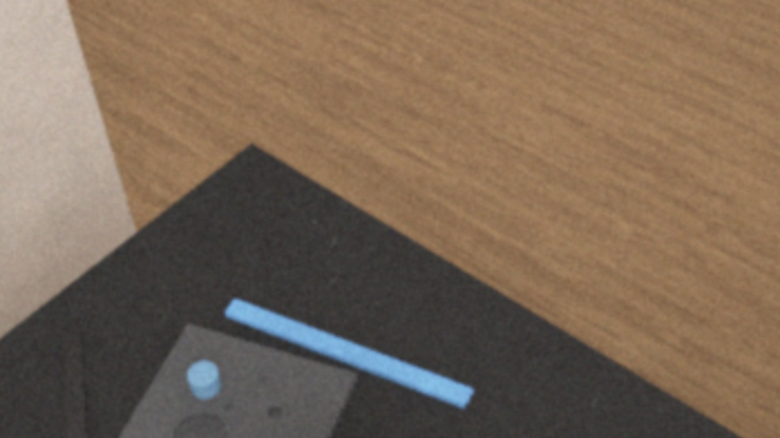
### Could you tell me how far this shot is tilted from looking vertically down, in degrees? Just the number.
43

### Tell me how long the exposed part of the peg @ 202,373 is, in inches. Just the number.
0.7

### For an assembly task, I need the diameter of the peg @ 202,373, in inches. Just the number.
1.0

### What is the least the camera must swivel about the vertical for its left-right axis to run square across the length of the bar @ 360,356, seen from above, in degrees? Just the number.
62

